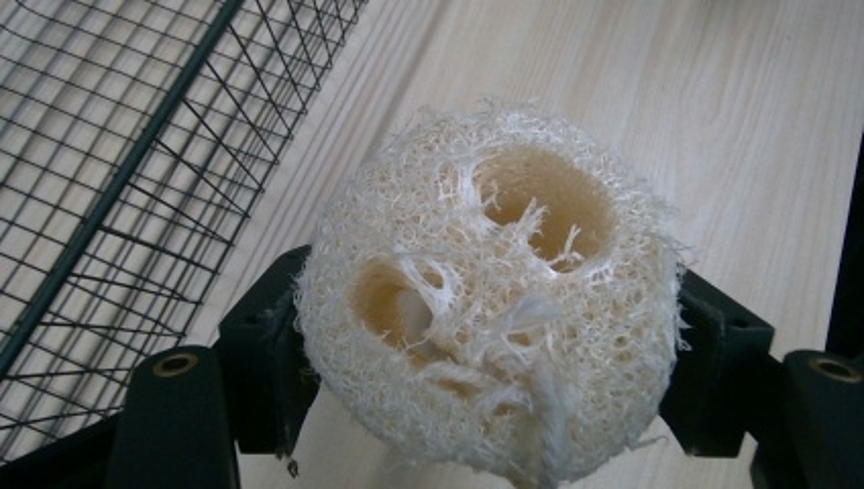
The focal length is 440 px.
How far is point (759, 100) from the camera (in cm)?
20.9
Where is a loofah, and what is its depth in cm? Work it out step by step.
Position in the image: (490, 306)
Opposite edges: (321, 225), (676, 358)
Span in pixels = sqrt((676 - 321)^2 + (358 - 225)^2) = 379 px
Physical span: about 6.0 cm
Distance = focal length * physical span / span in pixels = 440 * 6.0 / 379 = 7.0 cm
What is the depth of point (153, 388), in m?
0.06
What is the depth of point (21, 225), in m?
0.18
